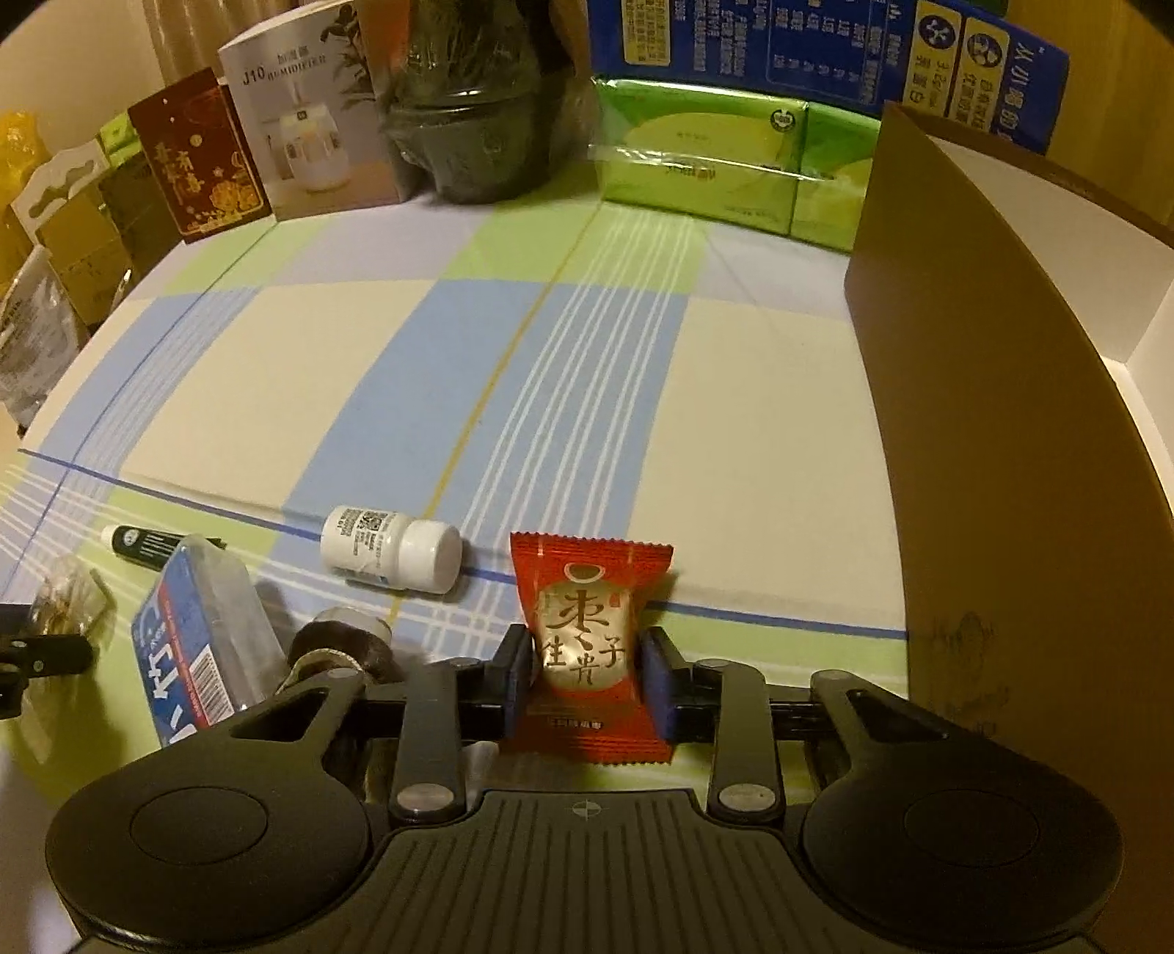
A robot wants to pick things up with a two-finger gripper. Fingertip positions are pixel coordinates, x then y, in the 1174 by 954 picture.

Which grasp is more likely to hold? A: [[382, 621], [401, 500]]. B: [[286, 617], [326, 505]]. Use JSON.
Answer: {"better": "A", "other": "misses"}

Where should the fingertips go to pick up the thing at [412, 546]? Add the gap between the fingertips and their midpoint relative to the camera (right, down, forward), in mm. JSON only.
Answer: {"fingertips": [[379, 616], [414, 507]], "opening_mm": 46, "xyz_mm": [-69, 19, 193]}

